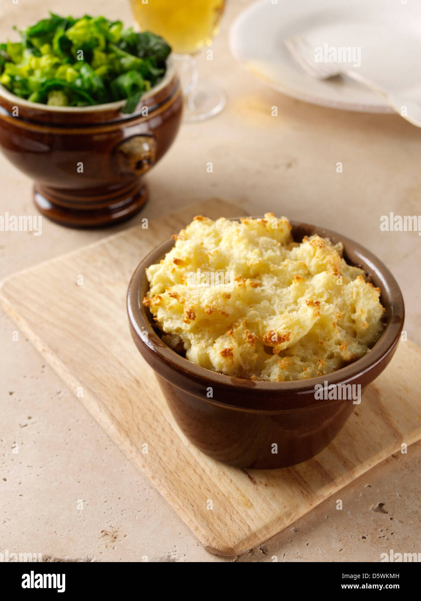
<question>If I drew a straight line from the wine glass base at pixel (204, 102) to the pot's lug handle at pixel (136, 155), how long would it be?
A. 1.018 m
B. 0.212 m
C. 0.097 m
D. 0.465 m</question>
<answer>B</answer>
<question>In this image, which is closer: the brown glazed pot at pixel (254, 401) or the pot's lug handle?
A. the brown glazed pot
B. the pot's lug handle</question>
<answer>A</answer>
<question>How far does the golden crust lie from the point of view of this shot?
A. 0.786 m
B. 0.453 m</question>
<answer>B</answer>
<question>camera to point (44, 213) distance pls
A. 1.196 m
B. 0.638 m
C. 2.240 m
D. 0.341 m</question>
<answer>B</answer>
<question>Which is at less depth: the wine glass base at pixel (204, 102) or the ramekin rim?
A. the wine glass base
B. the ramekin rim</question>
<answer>B</answer>
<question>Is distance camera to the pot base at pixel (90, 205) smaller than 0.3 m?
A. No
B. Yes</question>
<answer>A</answer>
